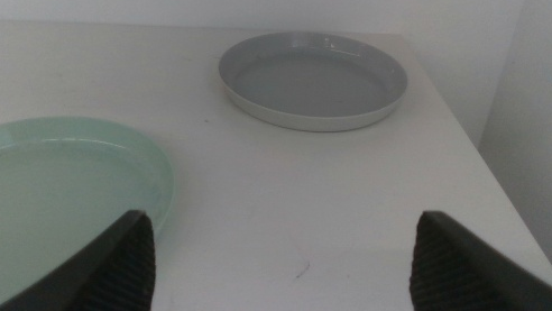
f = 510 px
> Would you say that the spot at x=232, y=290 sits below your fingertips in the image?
yes
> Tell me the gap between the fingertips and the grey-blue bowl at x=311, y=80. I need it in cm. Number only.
41.0
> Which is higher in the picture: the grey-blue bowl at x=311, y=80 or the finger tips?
the grey-blue bowl at x=311, y=80
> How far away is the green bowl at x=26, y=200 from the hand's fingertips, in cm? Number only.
28.2
